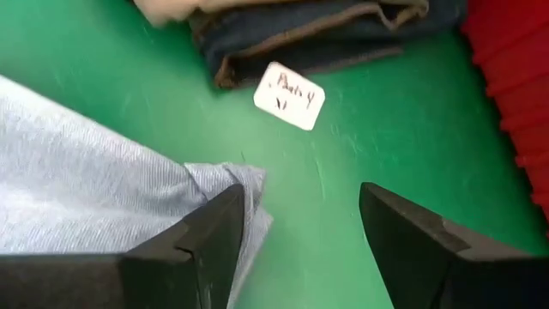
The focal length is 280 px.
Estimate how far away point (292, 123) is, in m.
0.21
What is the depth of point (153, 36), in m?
0.20
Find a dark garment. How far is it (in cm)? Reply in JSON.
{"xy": [317, 35], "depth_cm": 18.5}
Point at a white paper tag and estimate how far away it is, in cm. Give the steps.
Pixel: (288, 95)
Endpoints: (260, 81), (319, 111)
Span in pixels = √((319 - 260)² + (111 - 81)²) = 66 px
Actual span ≈ 5.1 cm
Depth = focal length × actual span / span in pixels = 280 × 5.1 / 66 = 21.6 cm
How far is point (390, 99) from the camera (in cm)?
23.5
